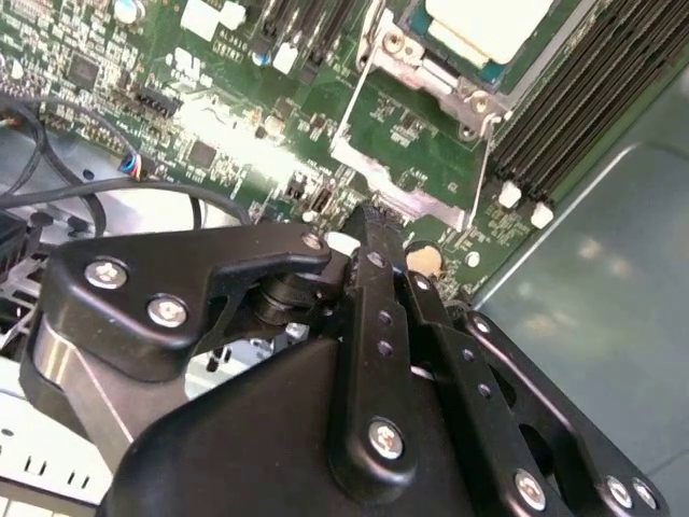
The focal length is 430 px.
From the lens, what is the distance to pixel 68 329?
0.214 ft

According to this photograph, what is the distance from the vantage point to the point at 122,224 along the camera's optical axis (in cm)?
23.5

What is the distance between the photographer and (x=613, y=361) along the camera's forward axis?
15.3 centimetres

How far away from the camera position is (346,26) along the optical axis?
173mm

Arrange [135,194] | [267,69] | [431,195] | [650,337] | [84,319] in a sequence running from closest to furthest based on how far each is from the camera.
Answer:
[84,319] < [650,337] < [267,69] < [431,195] < [135,194]

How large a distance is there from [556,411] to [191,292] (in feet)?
0.273

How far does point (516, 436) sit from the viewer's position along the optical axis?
7.6cm

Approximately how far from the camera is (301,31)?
170mm

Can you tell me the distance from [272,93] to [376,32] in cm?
5.0

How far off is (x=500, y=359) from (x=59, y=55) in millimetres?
207

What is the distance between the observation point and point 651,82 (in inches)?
7.24

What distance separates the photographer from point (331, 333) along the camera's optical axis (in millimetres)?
99

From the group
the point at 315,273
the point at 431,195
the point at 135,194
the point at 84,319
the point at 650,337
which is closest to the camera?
the point at 84,319

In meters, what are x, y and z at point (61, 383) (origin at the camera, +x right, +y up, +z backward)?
(-0.047, -0.021, -0.070)

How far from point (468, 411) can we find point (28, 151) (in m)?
0.232

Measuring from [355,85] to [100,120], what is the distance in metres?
0.109

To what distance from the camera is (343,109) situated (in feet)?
0.626

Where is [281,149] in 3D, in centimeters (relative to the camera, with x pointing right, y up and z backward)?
(-2.8, 5.0, -20.0)

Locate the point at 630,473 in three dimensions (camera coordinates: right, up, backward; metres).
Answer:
(0.059, -0.044, -0.086)

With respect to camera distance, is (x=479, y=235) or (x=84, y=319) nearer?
(x=84, y=319)

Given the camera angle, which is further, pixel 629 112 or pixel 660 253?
pixel 629 112

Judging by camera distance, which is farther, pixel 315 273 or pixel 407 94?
pixel 407 94

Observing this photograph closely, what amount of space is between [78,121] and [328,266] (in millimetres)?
151
